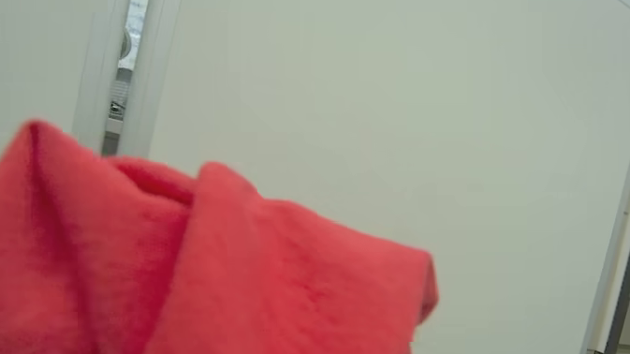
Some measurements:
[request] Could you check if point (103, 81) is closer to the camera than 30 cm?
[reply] no
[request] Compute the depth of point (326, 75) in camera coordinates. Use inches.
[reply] 26.2
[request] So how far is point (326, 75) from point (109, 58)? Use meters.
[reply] 0.285
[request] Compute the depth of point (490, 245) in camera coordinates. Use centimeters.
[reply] 82.9
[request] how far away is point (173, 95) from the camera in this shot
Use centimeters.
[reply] 57.2
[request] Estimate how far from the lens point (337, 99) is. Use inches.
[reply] 26.6
